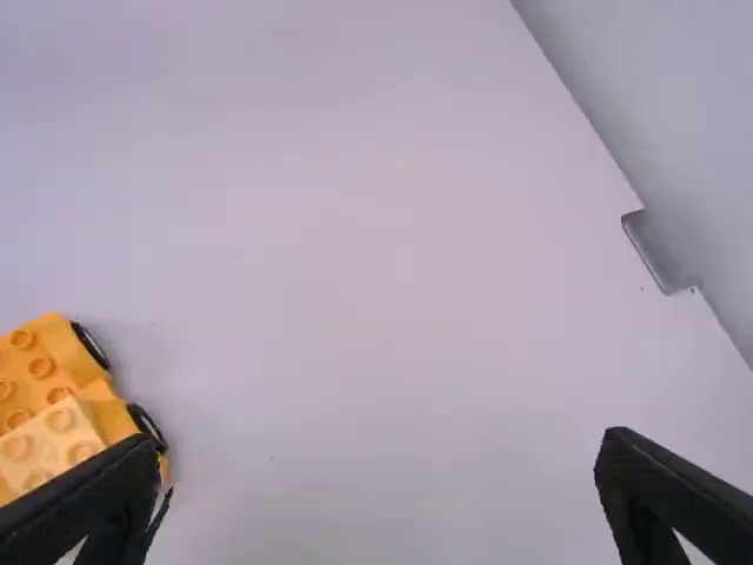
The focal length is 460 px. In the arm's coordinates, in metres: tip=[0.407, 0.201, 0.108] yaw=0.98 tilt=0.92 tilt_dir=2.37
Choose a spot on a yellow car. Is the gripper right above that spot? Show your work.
Yellow car: at (53, 381)
Spot straight below the gripper: (316, 486)
Error right in the image ≈ -0.118 m
Error up in the image ≈ 0.040 m
Image right, in the arm's axes = (cos(yaw), sin(yaw)) = (cos(0.98), sin(0.98)) = (0.557, 0.830)
Image up, in the arm's axes = (-sin(yaw), cos(yaw)) = (-0.830, 0.557)
Move = error right × image right + error up × image up = -0.118 × (0.557, 0.830) + 0.040 × (-0.830, 0.557) = (-0.099, -0.076) m
New position = tip + move = (0.407, 0.201) + (-0.099, -0.076) = (0.308, 0.125) m
Length of the move = √((-0.099)² + (-0.076)²) = 0.125 m
Lined up (within 0.02 m)? 0.125 ≥ 0.02, so no
